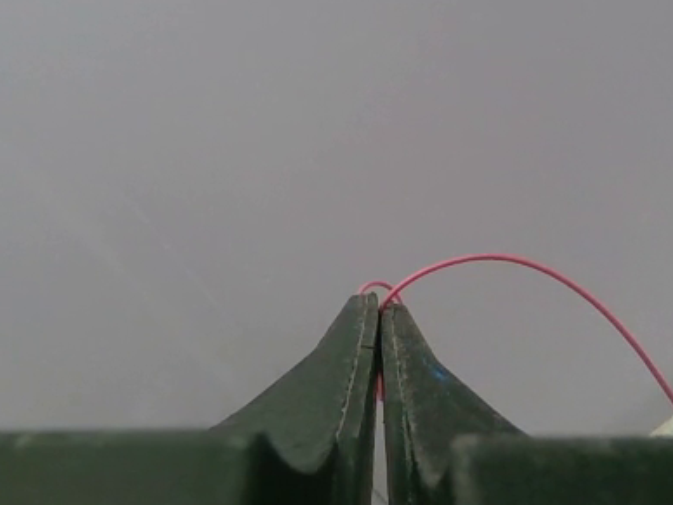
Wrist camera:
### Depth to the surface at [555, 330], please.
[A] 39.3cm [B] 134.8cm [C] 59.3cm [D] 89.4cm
[C] 59.3cm

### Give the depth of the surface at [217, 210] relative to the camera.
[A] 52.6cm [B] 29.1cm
[A] 52.6cm

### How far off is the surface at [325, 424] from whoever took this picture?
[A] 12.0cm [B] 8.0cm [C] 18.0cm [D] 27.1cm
[B] 8.0cm

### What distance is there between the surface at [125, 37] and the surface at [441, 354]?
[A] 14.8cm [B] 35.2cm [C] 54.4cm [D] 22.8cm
[B] 35.2cm

